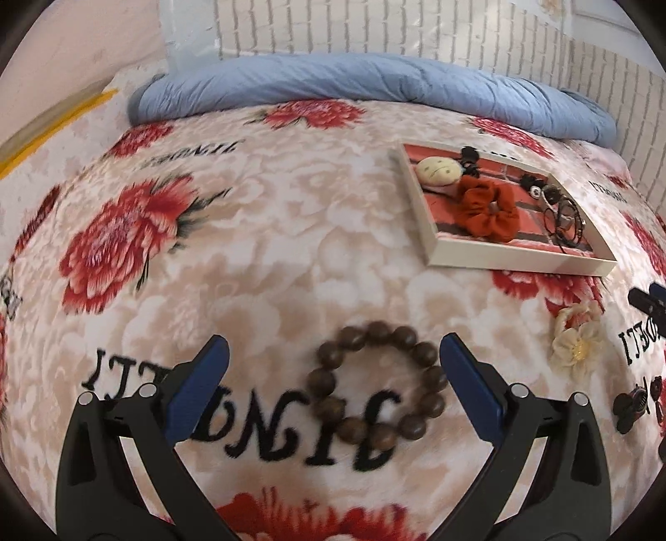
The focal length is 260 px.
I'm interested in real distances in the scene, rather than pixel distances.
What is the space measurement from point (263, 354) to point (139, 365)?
0.372ft

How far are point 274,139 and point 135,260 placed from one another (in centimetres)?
32.7

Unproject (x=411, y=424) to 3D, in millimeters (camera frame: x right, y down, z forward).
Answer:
(48, 98, 131)

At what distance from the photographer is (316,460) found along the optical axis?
124mm

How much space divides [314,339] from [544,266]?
0.25 m

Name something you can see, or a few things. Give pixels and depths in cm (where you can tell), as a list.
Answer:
- dark clip (635, 405)
- floral blanket (249, 250): 24.0 cm

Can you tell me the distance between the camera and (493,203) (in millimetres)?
242

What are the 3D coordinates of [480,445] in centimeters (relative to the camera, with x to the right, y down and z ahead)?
(10.2, 12.4, 12.3)

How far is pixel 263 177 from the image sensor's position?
332mm

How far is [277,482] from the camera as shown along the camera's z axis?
11.3 cm

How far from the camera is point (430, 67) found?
617 millimetres

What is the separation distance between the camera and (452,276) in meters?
0.22

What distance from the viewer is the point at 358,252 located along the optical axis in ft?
0.78

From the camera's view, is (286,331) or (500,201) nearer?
(286,331)

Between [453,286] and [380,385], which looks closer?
[380,385]

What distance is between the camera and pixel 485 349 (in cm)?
17.3

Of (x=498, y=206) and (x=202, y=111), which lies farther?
(x=202, y=111)

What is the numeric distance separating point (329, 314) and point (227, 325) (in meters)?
0.08
